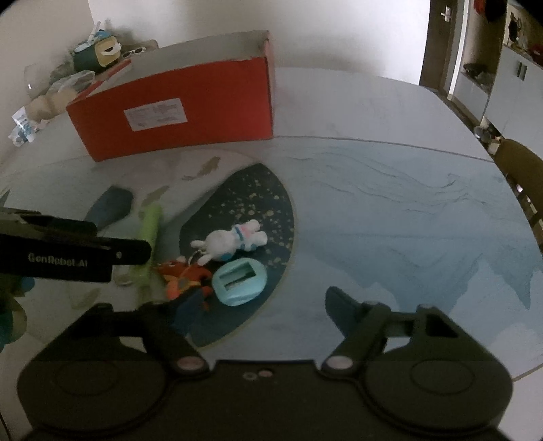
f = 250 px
Which way should the wrist shift in the image, right or left, to go from hovering above the white rabbit toy near (231, 243) to hovering above the green tube?
1) left
2) right
-> 1) left
If the robot turns its camera a little to the left, does the green tube move toward the middle of the view?
1) yes
2) no
-> 1) yes
